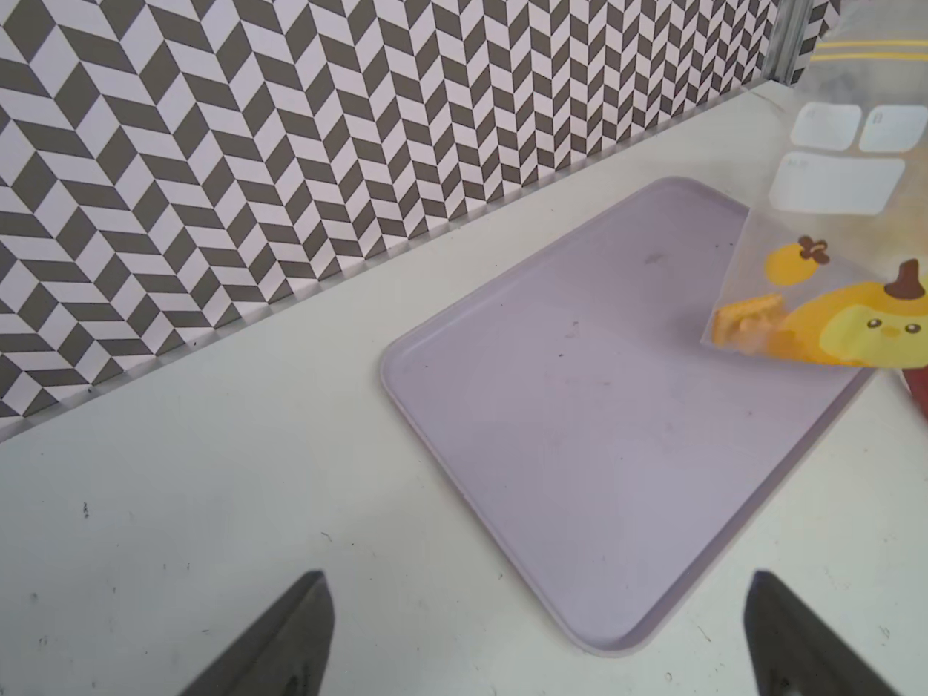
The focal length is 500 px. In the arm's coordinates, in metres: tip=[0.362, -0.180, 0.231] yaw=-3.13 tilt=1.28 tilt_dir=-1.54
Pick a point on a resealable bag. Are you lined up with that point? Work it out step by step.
Resealable bag: at (876, 197)
Spot straight below the gripper: below the picture
Offset right in the picture ≈ 0.196 m
Offset up in the picture ≈ 0.191 m
Picture right, in the arm's axes = (cos(yaw), sin(yaw)) = (cos(-3.13), sin(-3.13)) = (-1.000, -0.012)
Picture up, in the arm's axes = (-sin(yaw), cos(yaw)) = (0.012, -1.000)
Move = offset right × picture right + offset up × picture up = 0.196 × (-1.000, -0.012) + 0.191 × (0.012, -1.000) = (-0.194, -0.193) m
Target = tip + move = (0.362, -0.180) + (-0.194, -0.193) = (0.168, -0.373) m
Length of the move = √((-0.194)² + (-0.193)²) = 0.274 m
Lined up (within 0.02 m)? 0.274 ≥ 0.02, so no
